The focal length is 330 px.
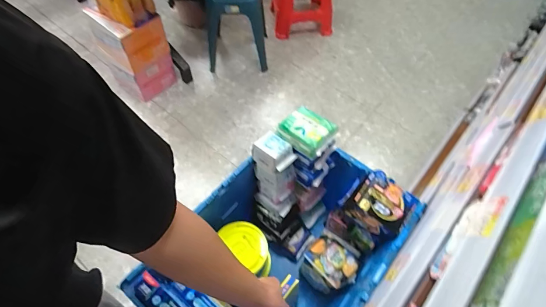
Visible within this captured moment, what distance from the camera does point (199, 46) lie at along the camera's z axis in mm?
2224

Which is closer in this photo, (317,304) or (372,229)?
(372,229)

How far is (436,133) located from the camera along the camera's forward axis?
193.9 cm

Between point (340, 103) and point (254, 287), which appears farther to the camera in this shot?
point (340, 103)

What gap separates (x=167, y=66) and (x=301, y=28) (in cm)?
105.7

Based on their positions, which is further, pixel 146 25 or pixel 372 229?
pixel 146 25

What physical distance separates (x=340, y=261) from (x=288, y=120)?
37.9 cm

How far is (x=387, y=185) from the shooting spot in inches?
30.11

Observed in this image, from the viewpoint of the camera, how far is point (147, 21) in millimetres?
1609

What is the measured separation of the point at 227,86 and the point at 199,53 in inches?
13.83

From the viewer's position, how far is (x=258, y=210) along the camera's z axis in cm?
96.4

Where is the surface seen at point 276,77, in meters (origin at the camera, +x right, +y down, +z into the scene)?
(0.021, -0.494, 2.128)

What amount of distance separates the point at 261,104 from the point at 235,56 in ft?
1.464

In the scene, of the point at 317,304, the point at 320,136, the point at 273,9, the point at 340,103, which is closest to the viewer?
the point at 320,136

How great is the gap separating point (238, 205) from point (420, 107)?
1.671m

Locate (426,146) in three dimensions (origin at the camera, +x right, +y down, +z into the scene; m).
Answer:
(0.887, -0.042, 1.884)

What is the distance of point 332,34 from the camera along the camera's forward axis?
2.383 metres

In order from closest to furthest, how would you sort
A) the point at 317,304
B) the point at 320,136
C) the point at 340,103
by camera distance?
1. the point at 320,136
2. the point at 317,304
3. the point at 340,103

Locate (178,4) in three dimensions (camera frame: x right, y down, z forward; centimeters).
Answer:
(-66.0, -103.7, 226.3)

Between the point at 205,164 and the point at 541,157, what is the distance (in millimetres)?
1514

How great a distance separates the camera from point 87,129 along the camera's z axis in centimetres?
27.0

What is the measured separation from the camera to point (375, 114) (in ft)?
6.684

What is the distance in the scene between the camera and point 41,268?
498 millimetres
